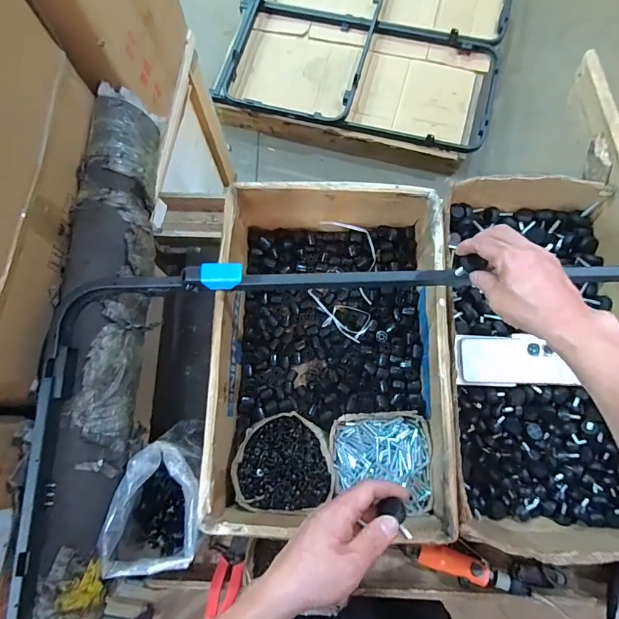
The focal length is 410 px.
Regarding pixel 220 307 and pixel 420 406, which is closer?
pixel 220 307

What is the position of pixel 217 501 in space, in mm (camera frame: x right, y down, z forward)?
(-135, 283, 604)

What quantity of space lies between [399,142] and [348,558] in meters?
1.506

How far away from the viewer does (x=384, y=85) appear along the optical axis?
1.626 meters

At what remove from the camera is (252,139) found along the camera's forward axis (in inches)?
66.62

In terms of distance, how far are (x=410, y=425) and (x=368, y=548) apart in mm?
297

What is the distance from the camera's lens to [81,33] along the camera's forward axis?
632mm

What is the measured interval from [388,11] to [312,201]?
143.4 centimetres

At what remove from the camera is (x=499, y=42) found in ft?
5.322

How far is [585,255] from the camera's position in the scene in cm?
77.2

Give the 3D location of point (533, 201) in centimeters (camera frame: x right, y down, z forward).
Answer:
(41.4, -20.1, 76.1)

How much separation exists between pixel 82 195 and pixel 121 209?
77mm

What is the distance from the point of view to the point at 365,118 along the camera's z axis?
1.570 metres

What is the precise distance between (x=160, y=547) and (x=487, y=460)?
55.9 centimetres

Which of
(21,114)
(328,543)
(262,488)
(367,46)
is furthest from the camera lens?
(367,46)

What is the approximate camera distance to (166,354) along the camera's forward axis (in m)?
0.846

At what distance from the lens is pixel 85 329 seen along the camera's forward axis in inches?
23.42

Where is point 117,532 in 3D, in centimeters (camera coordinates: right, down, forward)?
(-26.9, 31.3, 57.7)

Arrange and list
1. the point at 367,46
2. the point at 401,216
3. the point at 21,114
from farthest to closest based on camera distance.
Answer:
the point at 367,46 > the point at 401,216 > the point at 21,114

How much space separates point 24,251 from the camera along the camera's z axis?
1.856ft

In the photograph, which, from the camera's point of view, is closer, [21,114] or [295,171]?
[21,114]

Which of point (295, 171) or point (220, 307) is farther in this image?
point (295, 171)

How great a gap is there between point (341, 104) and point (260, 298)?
110.2 cm
